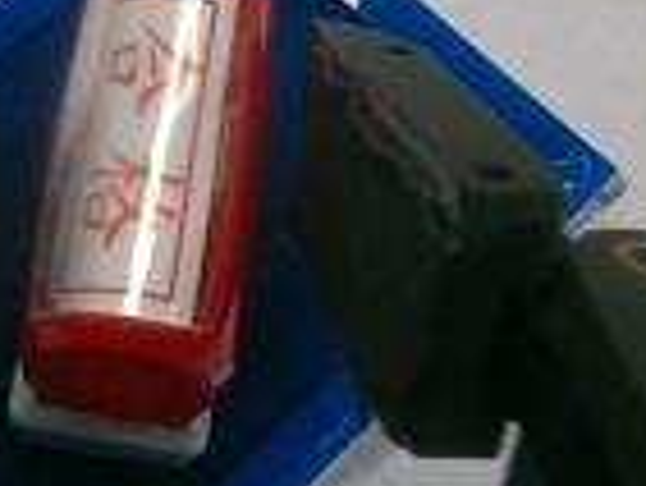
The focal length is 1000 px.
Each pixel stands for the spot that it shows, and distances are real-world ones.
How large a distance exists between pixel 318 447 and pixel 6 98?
6.6 cm

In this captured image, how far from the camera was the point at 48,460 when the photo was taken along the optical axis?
0.125 metres

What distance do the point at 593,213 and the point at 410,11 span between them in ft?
0.131

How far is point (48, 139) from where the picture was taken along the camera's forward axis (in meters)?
0.142

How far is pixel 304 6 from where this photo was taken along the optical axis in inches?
6.14

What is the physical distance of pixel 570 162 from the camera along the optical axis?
0.154m

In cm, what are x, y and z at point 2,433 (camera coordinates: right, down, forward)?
(-4.2, 2.5, 12.5)

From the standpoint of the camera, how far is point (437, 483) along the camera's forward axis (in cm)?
15.1

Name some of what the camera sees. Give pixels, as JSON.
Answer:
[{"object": "red stamp", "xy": [139, 208]}, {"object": "blue case", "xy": [469, 66]}]

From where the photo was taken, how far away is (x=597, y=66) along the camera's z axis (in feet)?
0.592

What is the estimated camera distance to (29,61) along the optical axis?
14.4cm

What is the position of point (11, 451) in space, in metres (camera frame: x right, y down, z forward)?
(-0.040, 0.027, 0.125)

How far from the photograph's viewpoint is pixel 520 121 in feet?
0.509
